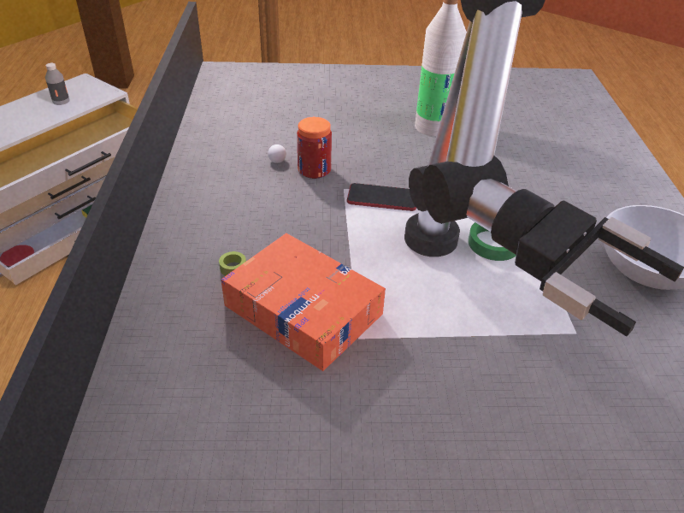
the bowl at (x=662, y=241) range from camera - 46.3in.
3D distance between the jar at (x=314, y=147) and the bowl at (x=662, y=241) - 27.2in.
depth order the ball at (x=277, y=153) vs point (x=296, y=332) - farther - The ball at (x=277, y=153).
estimated depth of the jar at (x=314, y=147) - 50.2in.
point (x=350, y=270) to point (x=426, y=423) dist - 10.9in.
point (x=350, y=270) depth - 40.5in.
distance the ball at (x=277, y=153) to point (x=225, y=296) - 17.0in.
